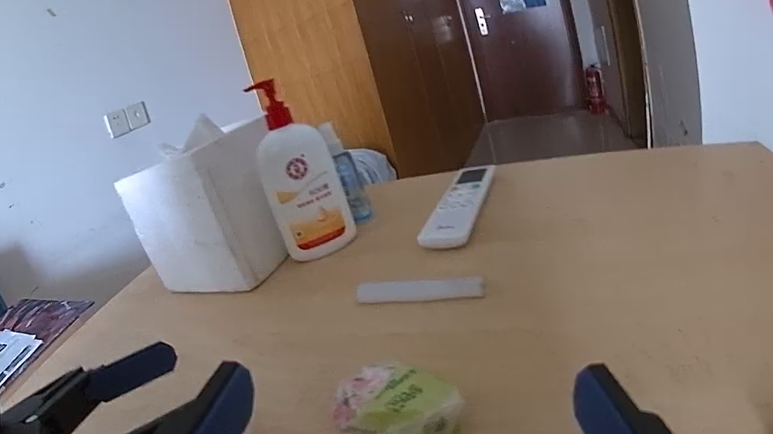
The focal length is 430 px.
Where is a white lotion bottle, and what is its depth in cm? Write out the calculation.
Pixel: (296, 167)
Edge pixels: (260, 180), (330, 154)
Apparent size = sqrt((330 - 260)^2 + (180 - 154)^2) = 75 px
Actual size ≈ 7.8 cm
Depth = focal length * actual size / apparent size = 430 * 7.8 / 75 = 44.7 cm
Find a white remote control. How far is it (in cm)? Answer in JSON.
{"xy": [448, 228], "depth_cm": 40.7}
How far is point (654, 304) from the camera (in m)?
0.26
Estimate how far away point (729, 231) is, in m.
0.30
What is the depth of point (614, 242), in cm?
34.2
